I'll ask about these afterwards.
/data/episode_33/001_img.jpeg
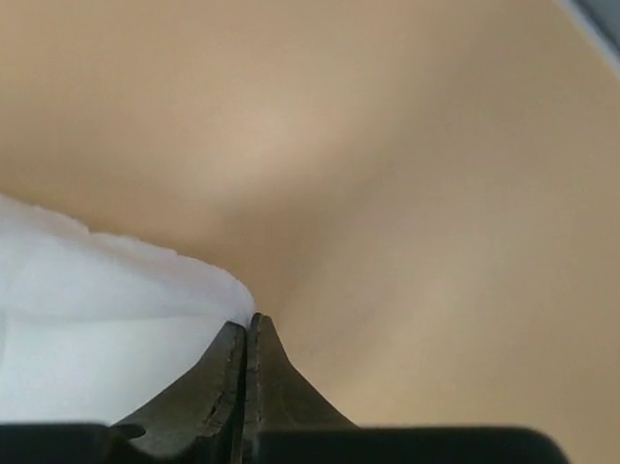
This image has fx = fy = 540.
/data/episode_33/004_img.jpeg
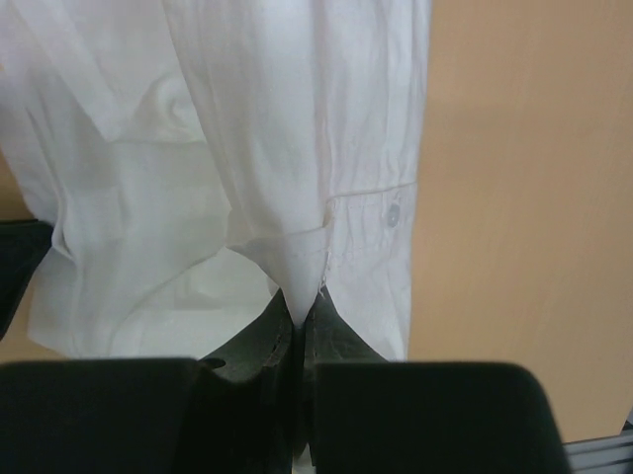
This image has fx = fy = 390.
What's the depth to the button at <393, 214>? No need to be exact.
around 293 millimeters
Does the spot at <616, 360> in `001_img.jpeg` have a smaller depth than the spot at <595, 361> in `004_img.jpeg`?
yes
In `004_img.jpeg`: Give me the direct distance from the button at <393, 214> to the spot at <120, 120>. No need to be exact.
around 190 millimeters
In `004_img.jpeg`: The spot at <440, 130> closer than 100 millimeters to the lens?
no
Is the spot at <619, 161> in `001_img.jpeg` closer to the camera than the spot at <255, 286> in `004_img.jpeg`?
yes
